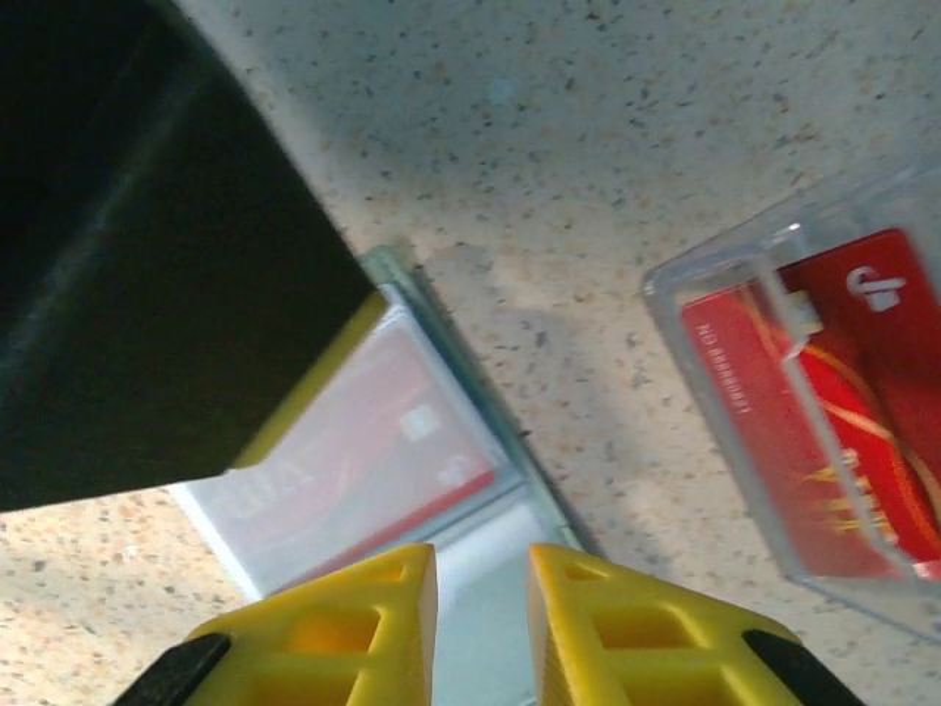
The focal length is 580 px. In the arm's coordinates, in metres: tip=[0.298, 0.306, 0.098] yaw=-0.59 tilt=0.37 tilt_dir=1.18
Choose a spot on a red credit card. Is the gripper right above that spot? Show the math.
Red credit card: at (871, 356)
Going straight down, the gripper lands at: (499, 453)
Gap right in the image ≈ 0.084 m
Gap up in the image ≈ 0.031 m
Image right, in the arm's axes = (cos(yaw), sin(yaw)) = (cos(-0.59), sin(-0.59)) = (0.831, -0.556)
Image up, in the arm's axes = (-sin(yaw), cos(yaw)) = (0.556, 0.831)
Move = gap right * image right + gap up * image up = 0.084 * (0.831, -0.556) + 0.031 * (0.556, 0.831) = (0.087, -0.021) m
New position = tip + move = (0.298, 0.306) + (0.087, -0.021) = (0.385, 0.285) m
Length of the move = sqrt(0.087^2 + (-0.021)^2) = 0.089 m
Lined up (within 0.02 m)? 0.089 >= 0.02, so no
